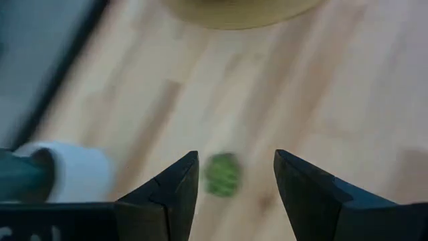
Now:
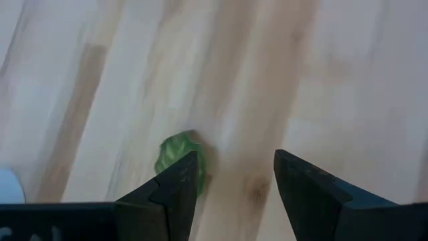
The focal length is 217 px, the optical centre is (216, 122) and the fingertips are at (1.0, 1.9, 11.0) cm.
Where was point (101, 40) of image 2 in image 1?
[178, 79]
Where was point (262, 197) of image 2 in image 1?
[269, 205]
